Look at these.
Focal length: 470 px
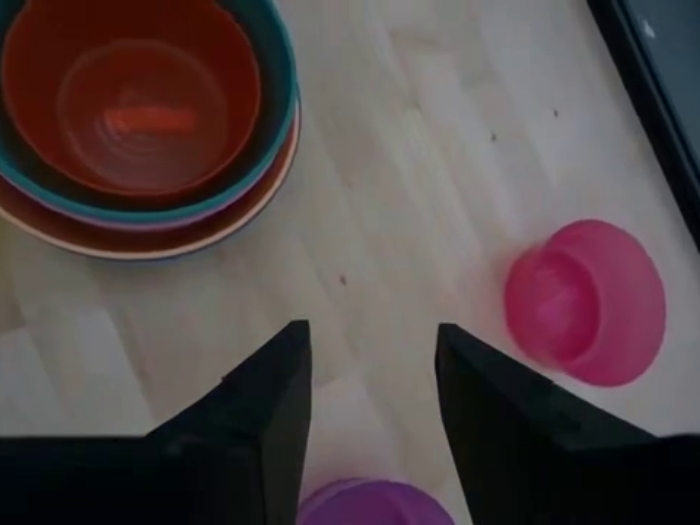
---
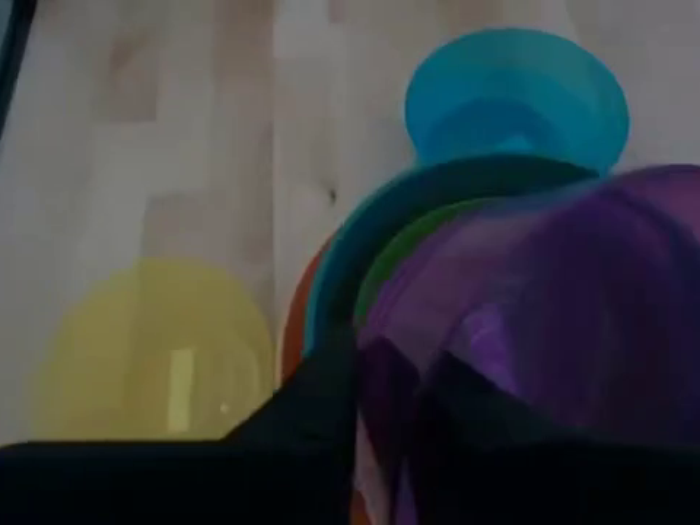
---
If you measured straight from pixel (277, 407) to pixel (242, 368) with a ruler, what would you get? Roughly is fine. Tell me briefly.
Roughly 207 mm.
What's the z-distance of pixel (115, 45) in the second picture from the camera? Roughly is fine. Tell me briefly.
Roughly 361 mm from the viewpoint.
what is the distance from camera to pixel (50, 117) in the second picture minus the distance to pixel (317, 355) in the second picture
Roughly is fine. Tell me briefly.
Pixel (50, 117) in the second picture sits 251 mm further back.
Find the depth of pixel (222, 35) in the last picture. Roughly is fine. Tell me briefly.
About 360 mm from the camera.
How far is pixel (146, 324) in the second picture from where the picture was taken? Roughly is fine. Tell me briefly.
275 mm.
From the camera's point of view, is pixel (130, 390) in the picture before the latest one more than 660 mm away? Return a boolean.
false
